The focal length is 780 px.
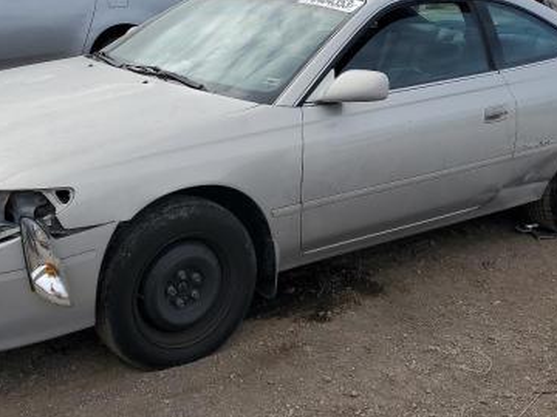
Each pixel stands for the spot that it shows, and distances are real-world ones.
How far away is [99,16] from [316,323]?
4426 mm

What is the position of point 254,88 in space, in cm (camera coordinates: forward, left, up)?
(342, 11, 53)

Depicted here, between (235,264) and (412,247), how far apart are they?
5.44ft

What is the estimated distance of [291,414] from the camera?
2987 mm

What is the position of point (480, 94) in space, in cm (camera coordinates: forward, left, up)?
(403, -104, 59)

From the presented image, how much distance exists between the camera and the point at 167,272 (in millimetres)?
3023

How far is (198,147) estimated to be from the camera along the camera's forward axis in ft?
10.0

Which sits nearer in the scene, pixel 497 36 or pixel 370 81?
pixel 370 81

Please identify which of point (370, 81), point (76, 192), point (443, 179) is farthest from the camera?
point (443, 179)

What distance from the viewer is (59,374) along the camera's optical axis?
3.15m

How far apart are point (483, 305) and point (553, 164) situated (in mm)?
1094

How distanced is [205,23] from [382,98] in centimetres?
117

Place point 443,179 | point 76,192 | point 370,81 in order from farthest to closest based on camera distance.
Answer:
1. point 443,179
2. point 370,81
3. point 76,192

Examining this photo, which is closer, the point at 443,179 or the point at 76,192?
the point at 76,192

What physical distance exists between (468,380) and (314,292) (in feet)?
3.14

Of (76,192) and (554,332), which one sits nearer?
(76,192)

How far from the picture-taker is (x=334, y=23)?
3.61 metres

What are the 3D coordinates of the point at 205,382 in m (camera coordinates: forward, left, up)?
(3.14, 0.30, -0.69)

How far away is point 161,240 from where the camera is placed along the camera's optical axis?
9.68 feet

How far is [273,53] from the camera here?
3.59 m

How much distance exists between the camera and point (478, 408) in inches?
122

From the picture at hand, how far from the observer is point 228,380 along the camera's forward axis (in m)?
3.16

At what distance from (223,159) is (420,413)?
1240mm
